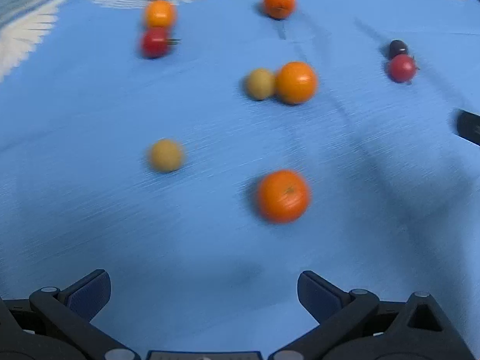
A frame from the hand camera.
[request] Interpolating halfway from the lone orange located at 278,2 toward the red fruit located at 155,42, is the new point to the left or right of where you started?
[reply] left
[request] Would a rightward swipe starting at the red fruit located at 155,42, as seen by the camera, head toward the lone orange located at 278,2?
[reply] yes
